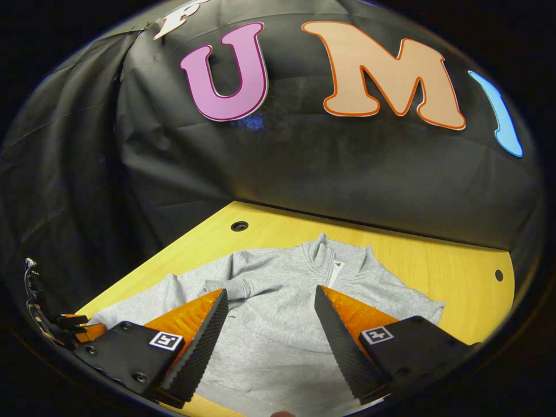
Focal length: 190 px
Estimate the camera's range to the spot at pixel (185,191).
Somewhere near 62.8 cm.
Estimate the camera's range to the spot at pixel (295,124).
Somewhere near 39.9 cm.
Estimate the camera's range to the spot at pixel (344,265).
Somewhere near 35.8 cm.
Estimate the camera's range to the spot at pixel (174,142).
Somewhere near 51.8 cm.
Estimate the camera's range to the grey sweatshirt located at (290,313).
Somewhere near 27.3 cm.
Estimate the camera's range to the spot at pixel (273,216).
Somewhere near 59.0 cm.
